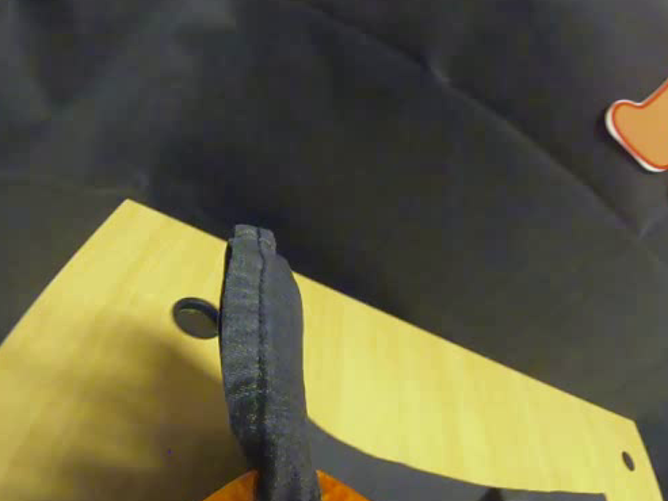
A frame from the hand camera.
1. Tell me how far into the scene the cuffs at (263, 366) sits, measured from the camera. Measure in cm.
approximately 15.1 cm
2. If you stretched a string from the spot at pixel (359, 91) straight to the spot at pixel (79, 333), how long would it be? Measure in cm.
approximately 40.9 cm
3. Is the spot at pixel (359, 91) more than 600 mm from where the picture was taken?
no
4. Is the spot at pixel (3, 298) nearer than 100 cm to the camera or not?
yes
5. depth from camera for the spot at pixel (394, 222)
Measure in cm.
approximately 55.0 cm
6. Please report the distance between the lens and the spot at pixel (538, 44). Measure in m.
approximately 0.390 m
